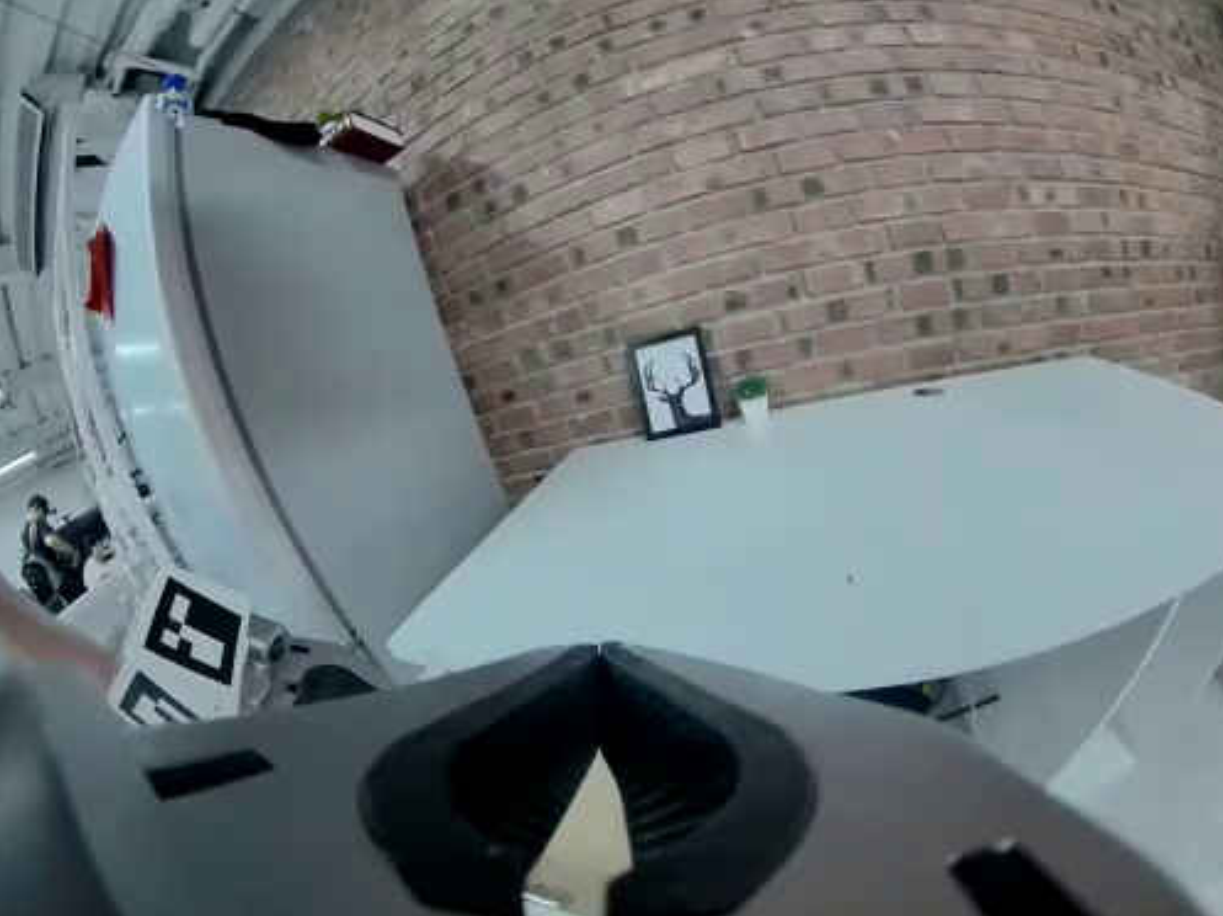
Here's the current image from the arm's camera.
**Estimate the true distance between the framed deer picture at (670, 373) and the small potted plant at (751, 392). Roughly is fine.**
6 inches

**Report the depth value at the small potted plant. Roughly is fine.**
26 inches

